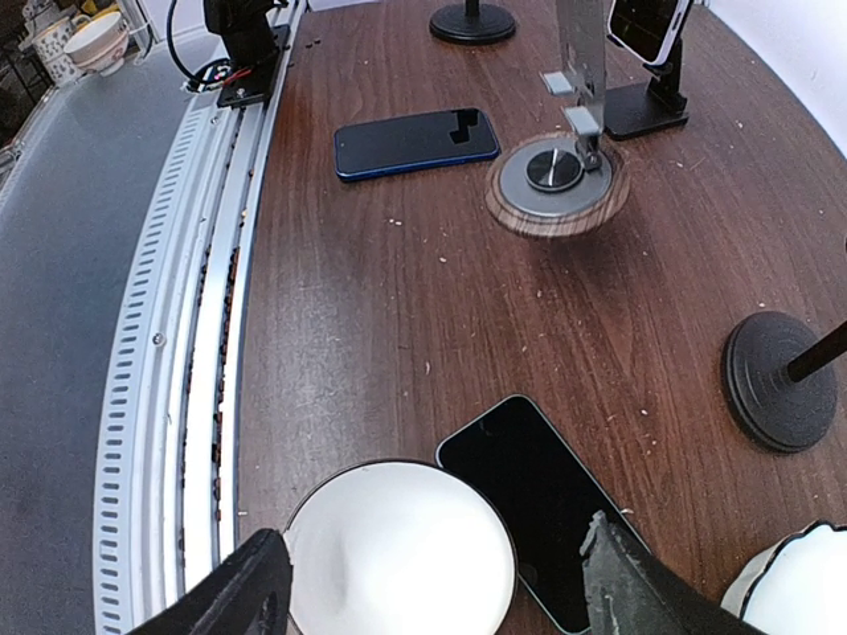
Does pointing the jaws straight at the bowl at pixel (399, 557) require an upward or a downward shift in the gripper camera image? down
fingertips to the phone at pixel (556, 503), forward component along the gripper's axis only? 116 millimetres
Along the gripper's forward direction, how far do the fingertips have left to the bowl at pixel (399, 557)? 64 millimetres
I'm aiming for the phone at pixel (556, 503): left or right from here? right
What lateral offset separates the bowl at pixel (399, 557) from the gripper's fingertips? 16 millimetres to the left
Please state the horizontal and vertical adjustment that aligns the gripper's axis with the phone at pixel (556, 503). 73 millimetres to the right, 113 millimetres down
